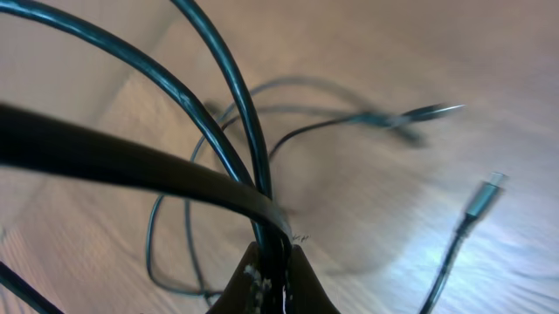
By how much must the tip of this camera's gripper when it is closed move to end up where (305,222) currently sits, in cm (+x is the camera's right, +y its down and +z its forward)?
(2.7, 3.5, 20.2)

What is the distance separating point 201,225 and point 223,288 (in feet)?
0.24

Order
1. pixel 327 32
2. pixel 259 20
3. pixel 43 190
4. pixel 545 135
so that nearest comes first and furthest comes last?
pixel 545 135, pixel 327 32, pixel 259 20, pixel 43 190

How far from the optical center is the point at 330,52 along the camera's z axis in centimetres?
32.8

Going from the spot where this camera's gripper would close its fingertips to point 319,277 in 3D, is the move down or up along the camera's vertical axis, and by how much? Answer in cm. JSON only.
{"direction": "down", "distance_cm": 8.7}

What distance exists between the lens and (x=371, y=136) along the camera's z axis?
0.30m

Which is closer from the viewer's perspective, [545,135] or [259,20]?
[545,135]

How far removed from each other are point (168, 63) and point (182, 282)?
0.28m

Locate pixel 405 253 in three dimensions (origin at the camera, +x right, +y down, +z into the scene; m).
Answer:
(0.118, 0.091, 0.267)

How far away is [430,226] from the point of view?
26.6 centimetres

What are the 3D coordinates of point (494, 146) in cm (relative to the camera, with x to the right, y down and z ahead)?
(20.1, -1.0, 26.4)

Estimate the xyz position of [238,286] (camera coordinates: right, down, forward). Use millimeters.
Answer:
(-10, 29, 64)

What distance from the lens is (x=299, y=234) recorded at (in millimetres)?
297

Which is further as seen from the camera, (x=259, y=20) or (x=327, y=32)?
(x=259, y=20)

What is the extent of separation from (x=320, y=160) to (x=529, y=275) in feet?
0.68

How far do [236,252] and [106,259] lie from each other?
0.585ft

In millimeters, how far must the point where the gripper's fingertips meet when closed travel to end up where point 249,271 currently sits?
26

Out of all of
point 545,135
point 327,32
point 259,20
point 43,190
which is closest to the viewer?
point 545,135

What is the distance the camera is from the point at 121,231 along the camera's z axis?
1.168 ft

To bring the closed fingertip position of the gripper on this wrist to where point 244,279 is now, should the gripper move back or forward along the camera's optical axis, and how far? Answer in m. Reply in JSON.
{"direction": "back", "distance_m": 0.028}

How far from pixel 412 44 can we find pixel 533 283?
0.25 metres

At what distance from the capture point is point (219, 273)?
1.023 feet

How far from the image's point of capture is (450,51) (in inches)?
11.47

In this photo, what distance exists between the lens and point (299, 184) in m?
0.31

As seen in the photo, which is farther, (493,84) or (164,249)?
(164,249)

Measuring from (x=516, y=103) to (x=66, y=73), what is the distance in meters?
0.52

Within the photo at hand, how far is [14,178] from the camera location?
0.41m
